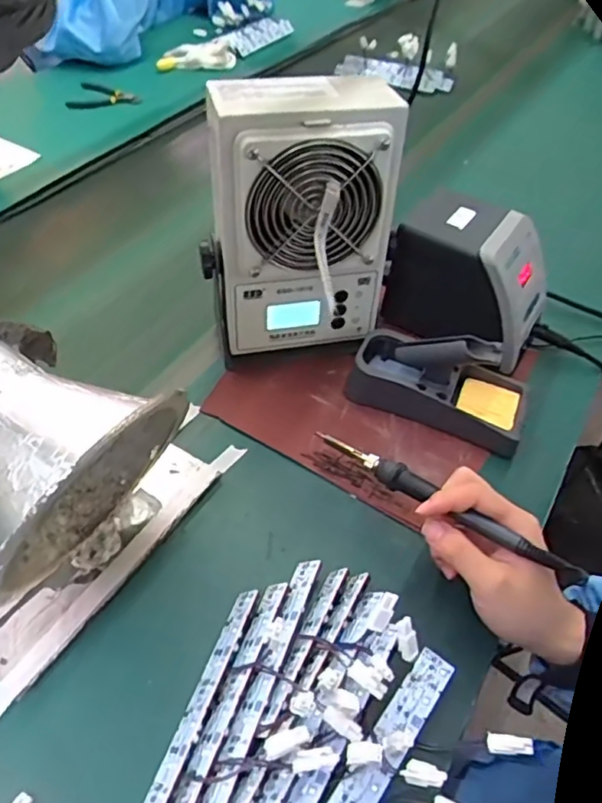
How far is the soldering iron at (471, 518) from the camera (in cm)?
45.2
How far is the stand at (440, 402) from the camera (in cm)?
58.0
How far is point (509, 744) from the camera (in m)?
0.38
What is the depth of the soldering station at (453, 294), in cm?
63.2
